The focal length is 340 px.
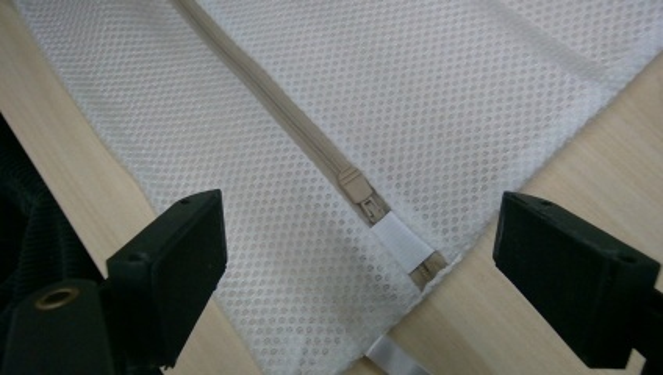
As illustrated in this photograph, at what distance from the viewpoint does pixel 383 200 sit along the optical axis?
15.1 cm

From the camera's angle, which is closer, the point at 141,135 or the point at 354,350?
the point at 354,350

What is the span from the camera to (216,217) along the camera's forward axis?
9.1 centimetres

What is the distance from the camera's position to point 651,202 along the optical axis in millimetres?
139

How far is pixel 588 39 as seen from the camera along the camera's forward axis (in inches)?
6.05

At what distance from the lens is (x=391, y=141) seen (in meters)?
0.156

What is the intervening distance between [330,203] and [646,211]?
0.130m

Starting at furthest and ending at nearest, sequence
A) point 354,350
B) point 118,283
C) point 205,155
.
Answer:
point 205,155, point 354,350, point 118,283

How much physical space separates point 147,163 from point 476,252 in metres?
0.160

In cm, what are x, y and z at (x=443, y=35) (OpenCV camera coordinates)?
(5.4, -7.4, 16.4)

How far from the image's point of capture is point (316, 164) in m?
0.157

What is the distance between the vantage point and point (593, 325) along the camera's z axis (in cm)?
6.6

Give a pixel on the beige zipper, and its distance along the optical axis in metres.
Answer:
[266, 94], 0.169 metres

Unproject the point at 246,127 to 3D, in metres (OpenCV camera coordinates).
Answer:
(-0.041, -0.029, 0.166)

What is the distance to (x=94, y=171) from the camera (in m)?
0.172

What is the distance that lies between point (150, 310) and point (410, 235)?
108mm

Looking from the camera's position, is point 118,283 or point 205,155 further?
point 205,155
